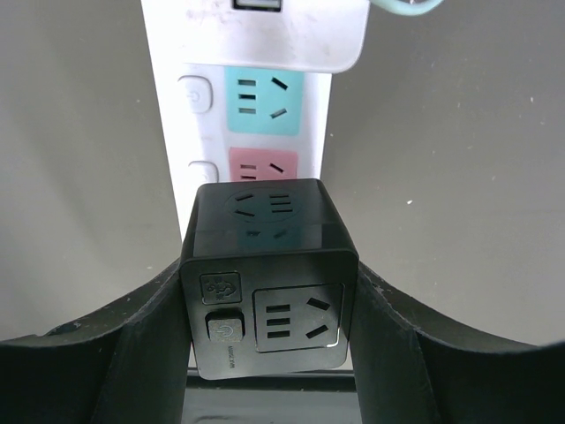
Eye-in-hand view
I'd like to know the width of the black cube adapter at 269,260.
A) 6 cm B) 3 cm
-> A
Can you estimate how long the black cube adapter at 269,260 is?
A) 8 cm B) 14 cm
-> A
